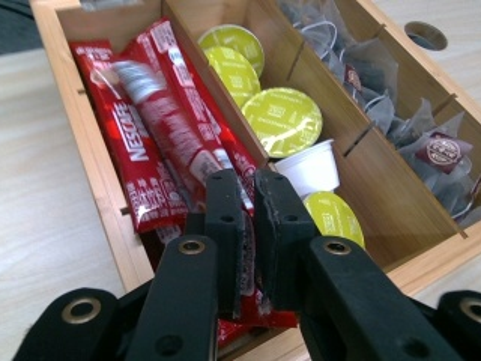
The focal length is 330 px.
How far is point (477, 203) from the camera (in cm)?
19.9
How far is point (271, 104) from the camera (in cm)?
22.0
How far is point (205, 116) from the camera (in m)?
0.17
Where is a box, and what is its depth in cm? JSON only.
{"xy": [423, 235], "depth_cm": 17.2}
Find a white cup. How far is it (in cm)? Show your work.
Pixel: (308, 167)
Edge pixels: (303, 151), (318, 190)
Apparent size = sqrt((318 - 303)^2 + (190 - 151)^2) = 42 px
Real size: about 2.5 cm
Depth = focal length * real size / apparent size = 330 * 2.5 / 42 = 19.6 cm
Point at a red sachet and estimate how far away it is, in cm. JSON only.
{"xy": [155, 200], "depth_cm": 13.8}
